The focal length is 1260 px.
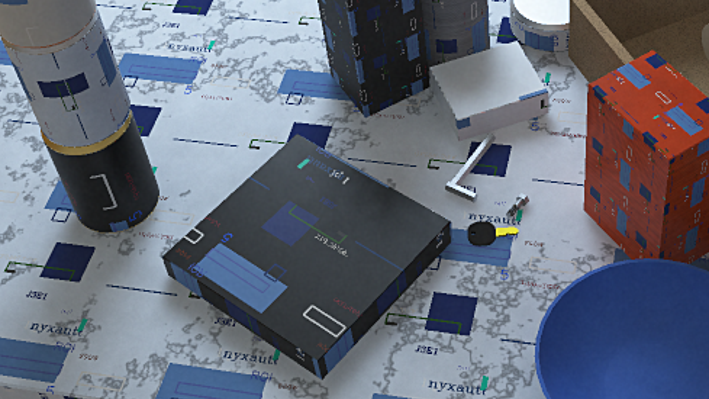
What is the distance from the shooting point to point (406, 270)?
1.015 meters

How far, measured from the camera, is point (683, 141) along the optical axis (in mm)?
899

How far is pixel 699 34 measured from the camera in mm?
1177

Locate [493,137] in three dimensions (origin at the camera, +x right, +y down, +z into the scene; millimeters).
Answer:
(124, -55, 1119)

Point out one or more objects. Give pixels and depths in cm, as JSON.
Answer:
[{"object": "can", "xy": [108, 180], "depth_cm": 105.2}, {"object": "hex key", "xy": [467, 169], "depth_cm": 109.7}]

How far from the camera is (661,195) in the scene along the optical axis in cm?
92.5

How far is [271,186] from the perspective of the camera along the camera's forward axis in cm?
108.4

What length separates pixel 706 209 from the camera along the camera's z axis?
96.9 centimetres

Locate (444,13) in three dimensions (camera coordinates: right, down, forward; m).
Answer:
(0.080, -0.165, 1.119)

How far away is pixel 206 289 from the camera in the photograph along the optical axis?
40.48 inches

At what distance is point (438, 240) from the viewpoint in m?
1.035
